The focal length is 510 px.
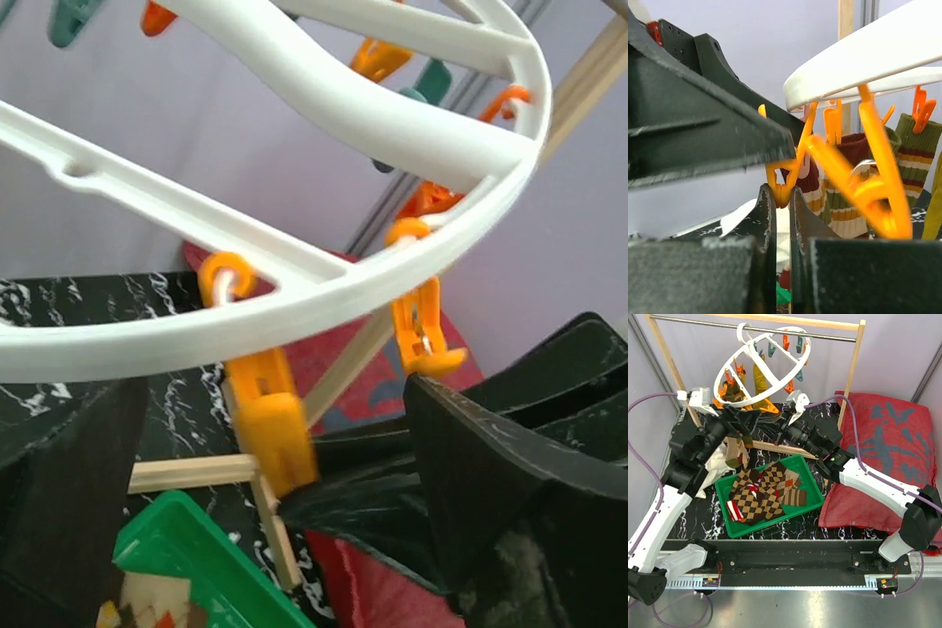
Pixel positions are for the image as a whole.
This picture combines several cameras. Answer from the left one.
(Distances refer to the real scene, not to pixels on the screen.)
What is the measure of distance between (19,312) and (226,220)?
1.917 ft

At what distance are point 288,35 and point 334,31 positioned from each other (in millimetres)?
521

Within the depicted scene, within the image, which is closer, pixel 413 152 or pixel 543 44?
pixel 413 152

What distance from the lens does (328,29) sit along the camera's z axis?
635 mm

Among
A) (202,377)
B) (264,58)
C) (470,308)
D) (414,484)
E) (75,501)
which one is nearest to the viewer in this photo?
(75,501)

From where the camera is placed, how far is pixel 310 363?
0.67 metres

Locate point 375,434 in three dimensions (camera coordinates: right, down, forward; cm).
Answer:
(1.9, 3.9, 16.4)

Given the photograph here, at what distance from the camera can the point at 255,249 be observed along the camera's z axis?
0.444 ft

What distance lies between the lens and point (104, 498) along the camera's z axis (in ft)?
0.37

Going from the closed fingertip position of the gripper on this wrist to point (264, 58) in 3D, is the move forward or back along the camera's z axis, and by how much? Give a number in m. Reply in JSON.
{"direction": "forward", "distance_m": 0.040}

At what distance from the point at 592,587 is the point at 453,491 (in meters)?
0.05

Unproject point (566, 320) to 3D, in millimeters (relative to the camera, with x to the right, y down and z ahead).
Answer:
(376, 11, 783)

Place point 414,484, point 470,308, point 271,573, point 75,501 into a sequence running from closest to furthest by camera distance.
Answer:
1. point 75,501
2. point 414,484
3. point 271,573
4. point 470,308

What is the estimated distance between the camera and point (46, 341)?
4.23 inches

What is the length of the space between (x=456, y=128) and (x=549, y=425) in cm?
10.1

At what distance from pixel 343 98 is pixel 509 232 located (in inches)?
28.47

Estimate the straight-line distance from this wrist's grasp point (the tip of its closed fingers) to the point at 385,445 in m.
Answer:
0.04

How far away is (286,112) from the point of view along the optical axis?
0.69 metres

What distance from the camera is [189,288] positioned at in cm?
80.3

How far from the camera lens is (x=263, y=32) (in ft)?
0.61

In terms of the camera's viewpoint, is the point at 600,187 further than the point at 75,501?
Yes

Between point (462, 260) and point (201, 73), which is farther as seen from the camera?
point (462, 260)

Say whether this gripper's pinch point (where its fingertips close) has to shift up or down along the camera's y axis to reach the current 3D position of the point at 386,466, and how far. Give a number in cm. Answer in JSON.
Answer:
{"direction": "down", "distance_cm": 2.5}

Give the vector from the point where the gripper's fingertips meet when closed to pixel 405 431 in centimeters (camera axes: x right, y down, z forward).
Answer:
(4.0, 1.6, 1.4)

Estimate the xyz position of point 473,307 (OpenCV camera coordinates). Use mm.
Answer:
(271, -12, 889)

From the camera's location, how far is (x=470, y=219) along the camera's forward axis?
0.15 metres

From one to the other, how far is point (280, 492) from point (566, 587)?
0.305ft
